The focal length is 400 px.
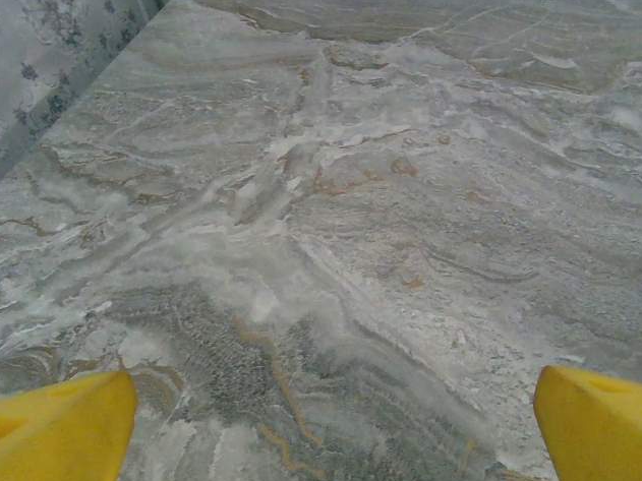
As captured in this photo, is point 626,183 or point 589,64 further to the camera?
point 589,64

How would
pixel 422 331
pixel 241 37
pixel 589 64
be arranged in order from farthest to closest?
pixel 241 37, pixel 589 64, pixel 422 331

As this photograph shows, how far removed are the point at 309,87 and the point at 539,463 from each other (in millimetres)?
245

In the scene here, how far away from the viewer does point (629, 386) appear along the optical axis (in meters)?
0.075

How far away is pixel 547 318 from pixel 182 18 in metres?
0.373

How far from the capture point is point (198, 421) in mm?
145

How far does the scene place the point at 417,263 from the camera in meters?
0.183

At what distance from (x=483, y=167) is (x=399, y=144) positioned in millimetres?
49

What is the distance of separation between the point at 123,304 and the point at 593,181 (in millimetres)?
243

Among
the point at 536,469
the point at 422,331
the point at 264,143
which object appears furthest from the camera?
the point at 264,143

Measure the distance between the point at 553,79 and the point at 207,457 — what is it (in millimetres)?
301

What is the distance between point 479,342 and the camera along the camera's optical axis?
0.159 meters

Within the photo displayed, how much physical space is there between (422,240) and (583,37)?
0.795 feet

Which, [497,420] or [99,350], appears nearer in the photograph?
[497,420]

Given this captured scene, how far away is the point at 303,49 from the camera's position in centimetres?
31.1

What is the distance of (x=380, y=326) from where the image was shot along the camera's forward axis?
0.165m

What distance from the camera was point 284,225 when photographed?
0.661 feet

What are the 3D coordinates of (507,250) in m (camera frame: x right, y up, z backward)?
(0.087, -0.005, -0.186)

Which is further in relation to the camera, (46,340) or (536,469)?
(46,340)

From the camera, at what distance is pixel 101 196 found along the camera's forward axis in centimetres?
22.0

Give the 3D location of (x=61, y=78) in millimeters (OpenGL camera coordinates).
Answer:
(-210, 131, -319)

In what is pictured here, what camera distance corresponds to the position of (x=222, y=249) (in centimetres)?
19.4

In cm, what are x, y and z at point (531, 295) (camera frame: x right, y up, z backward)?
(9.1, -2.4, -17.1)
